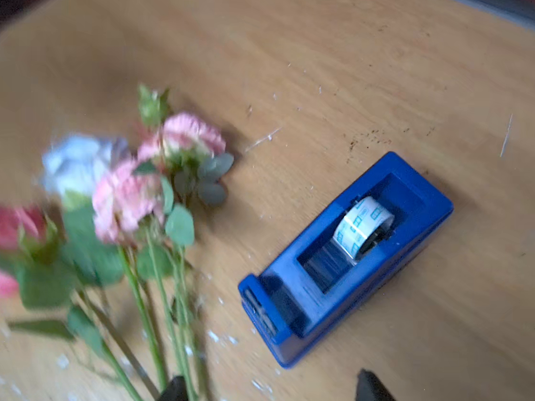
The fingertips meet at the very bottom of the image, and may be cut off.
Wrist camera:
Q1. How far must you still advance to be level with the whitish roll located at column 361, row 221? Tell me briefly.
A1. Still 115 millimetres.

Q2. hmm, the stems located at column 148, row 321... left of my hand or right? Answer in a sentence.
A2. The answer is left.

Q3. What distance along the pointing axis separates the jaws from the stems located at column 148, row 321? Answer in a sentence.
A3. I'd say 137 millimetres.

Q4. The whitish roll located at column 361, row 221 sits on which side of the fingers, left or right? Tell me briefly.
A4. Right, as far as I can tell.

